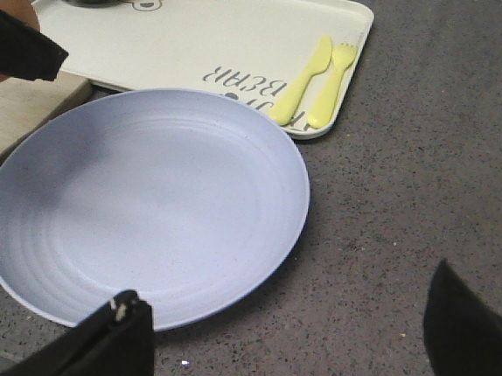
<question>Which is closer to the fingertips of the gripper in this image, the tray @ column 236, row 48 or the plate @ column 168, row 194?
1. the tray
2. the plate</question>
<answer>2</answer>
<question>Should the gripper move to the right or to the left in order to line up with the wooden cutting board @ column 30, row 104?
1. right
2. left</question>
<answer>2</answer>
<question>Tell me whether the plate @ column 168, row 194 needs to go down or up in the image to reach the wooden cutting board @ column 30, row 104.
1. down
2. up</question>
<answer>2</answer>
